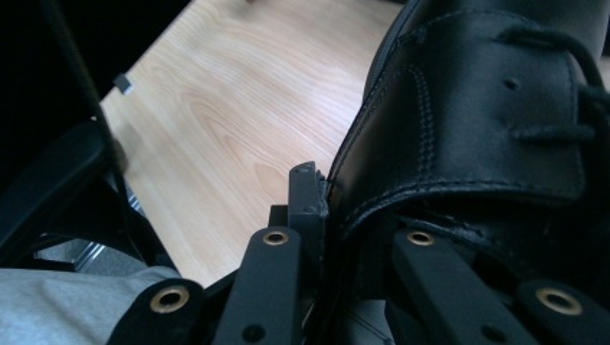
From this vantage point, how far off is point (363, 229)?
A. 82 millimeters
B. 39 millimeters
C. 18 millimeters
D. 9 millimeters
A
how far point (127, 171) from point (363, 229)
A. 642 millimeters
B. 397 millimeters
B
Quick check: how far is point (403, 144) from point (160, 42)?
A. 1403 millimeters
B. 513 millimeters
C. 848 millimeters
B
Camera-to-point (381, 229) range?
A. 170 millimeters
B. 82 millimeters
B
